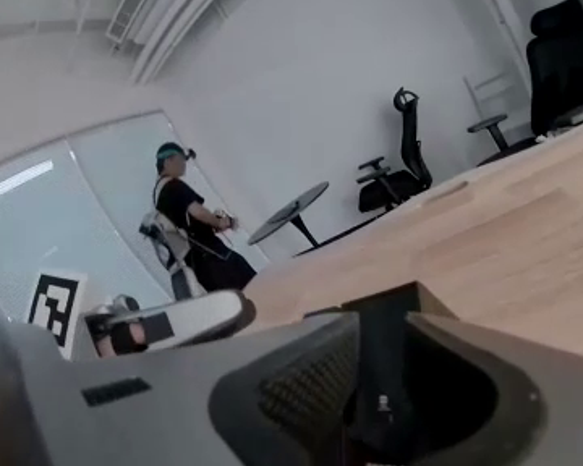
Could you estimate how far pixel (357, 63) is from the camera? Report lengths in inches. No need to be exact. In camera coordinates, pixel (357, 63) has a depth of 65 inches.
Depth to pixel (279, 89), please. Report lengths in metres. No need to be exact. The depth of pixel (279, 89) is 2.06 metres.
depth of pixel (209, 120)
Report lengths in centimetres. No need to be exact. Pixel (209, 120) has a depth from the camera of 254 centimetres.
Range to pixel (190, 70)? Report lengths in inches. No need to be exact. From where the picture was taken, pixel (190, 70) is about 94 inches away.
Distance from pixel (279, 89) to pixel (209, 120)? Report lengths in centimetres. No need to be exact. A straight line from pixel (209, 120) to pixel (279, 89) would be 90 centimetres long.
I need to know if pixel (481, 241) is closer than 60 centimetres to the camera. yes
